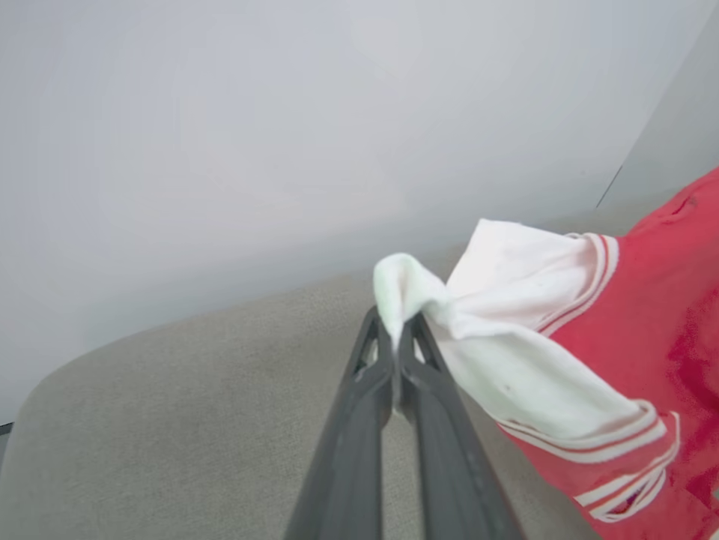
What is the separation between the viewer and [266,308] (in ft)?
1.437

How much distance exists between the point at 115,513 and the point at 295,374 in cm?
17.8

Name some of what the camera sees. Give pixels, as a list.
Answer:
- white sleeve [413,289]
- pale wall [219,149]

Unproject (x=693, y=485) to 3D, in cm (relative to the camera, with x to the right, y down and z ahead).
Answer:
(27.9, 18.3, 27.2)

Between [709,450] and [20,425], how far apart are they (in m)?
0.639

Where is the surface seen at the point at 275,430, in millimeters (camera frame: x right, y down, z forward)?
(-78, 148, 347)

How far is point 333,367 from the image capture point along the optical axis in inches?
15.05

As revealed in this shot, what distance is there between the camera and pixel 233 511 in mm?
308

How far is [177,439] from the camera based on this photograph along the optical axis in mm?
346

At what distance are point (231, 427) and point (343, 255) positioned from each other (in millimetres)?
300

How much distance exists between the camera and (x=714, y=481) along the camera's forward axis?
27.9cm

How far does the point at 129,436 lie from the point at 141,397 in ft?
0.123

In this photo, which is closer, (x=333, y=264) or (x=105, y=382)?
(x=105, y=382)

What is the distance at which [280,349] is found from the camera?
401mm

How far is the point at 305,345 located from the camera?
0.402 m

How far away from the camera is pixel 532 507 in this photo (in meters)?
0.292

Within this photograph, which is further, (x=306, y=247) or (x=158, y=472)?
(x=306, y=247)
